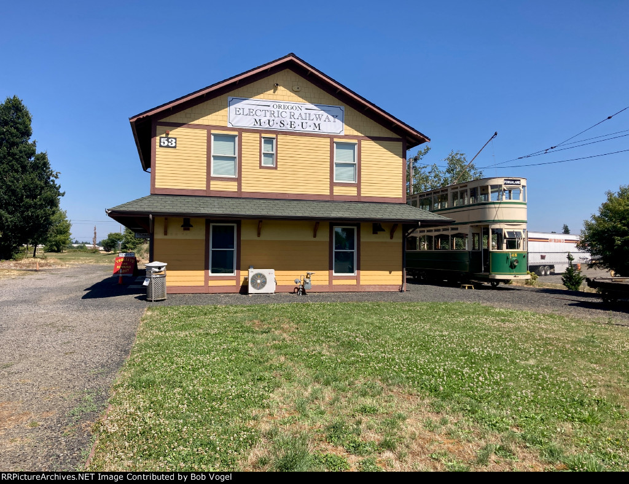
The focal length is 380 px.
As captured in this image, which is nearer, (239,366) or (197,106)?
(239,366)

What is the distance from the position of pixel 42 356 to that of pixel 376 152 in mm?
14718

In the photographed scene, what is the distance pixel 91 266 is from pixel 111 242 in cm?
4558

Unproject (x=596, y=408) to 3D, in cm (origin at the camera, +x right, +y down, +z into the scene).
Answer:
(360, 213, 482)

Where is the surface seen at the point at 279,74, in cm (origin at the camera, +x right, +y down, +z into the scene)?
(-155, -746, 1684)

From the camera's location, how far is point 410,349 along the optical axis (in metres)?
7.44

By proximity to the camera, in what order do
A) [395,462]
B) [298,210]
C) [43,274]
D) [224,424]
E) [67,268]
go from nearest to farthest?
[395,462], [224,424], [298,210], [43,274], [67,268]

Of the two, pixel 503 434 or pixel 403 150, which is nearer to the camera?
pixel 503 434

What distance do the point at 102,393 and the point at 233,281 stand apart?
35.8ft

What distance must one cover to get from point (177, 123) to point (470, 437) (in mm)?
15458

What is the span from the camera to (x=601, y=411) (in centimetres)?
472

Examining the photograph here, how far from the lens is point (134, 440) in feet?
12.3

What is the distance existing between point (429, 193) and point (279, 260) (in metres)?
12.1

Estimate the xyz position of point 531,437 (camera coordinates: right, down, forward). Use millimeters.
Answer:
(2291, 2064, 3986)

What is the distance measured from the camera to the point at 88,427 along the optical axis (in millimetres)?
4090

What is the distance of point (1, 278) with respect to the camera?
2264cm

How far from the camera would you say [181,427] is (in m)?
4.02

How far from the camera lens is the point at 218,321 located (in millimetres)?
9930

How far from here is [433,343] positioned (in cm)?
791

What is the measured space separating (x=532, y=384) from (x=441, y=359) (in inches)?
59.8

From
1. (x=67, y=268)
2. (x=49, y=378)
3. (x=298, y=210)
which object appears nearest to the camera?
(x=49, y=378)

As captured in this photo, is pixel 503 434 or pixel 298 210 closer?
pixel 503 434

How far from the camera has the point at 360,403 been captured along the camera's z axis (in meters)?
4.81
